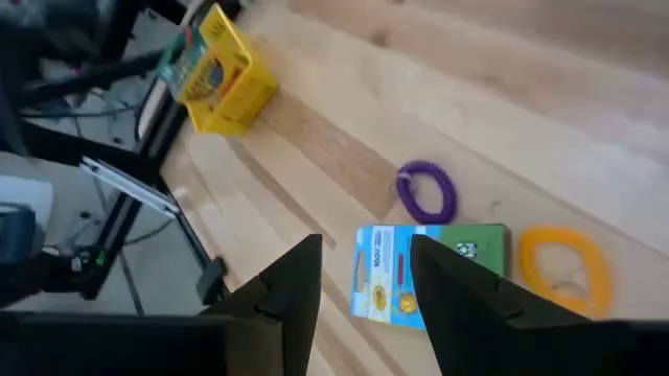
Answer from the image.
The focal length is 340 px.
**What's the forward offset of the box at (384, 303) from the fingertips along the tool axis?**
I'd say 11 centimetres.

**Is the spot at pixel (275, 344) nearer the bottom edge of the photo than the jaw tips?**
Yes.

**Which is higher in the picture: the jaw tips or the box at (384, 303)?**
The jaw tips are higher in the picture.

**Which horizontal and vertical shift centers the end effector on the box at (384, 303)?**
Slide 3 centimetres to the right and 11 centimetres down.

